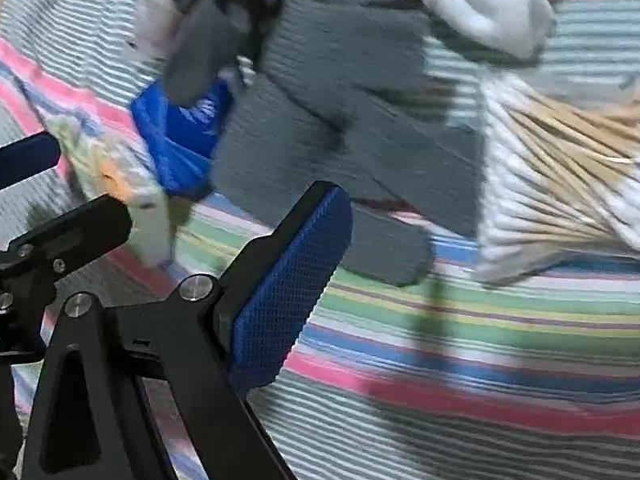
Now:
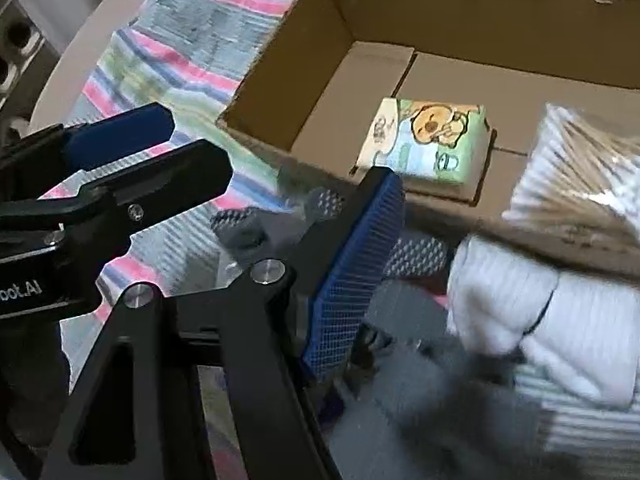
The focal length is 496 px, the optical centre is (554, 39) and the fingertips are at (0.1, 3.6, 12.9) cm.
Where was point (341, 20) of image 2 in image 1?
out of view
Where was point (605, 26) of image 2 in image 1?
out of view
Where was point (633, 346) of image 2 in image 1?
out of view
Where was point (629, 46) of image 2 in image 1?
out of view
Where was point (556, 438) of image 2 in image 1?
[457, 112]
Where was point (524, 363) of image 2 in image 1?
[417, 4]
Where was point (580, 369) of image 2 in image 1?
out of view
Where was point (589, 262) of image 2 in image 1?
out of view
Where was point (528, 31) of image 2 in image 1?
out of view
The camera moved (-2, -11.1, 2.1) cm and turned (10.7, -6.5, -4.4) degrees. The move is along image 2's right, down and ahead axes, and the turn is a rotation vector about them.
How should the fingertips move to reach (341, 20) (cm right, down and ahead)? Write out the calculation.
Same point in image 1: out of view, so can't triangulate
Depth by eye ≈ 31.3 cm
Right of the camera ≈ -14.4 cm
Down from the camera ≈ -1.3 cm
Offset = (right, down, depth) - fingertips = (-14.4, -1.3, 31.3) - (0.1, 3.6, 12.9) = (-14.5, -4.9, 18.4) cm
Between the fingers? no
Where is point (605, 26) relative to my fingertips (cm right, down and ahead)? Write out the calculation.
Same point in image 1: out of view, so can't triangulate
Depth by eye ≈ 25.5 cm
Right of the camera = (x - centre x) * depth / focal length = (605 - 554) * 25.5 / 496 = 2.6 cm
Down from the camera = (y - centre y) * depth / focal length = (26 - 39) * 25.5 / 496 = -0.7 cm
Offset = (right, down, depth) - fingertips = (2.6, -0.7, 25.5) - (0.1, 3.6, 12.9) = (2.5, -4.3, 12.6) cm
Between the fingers? no
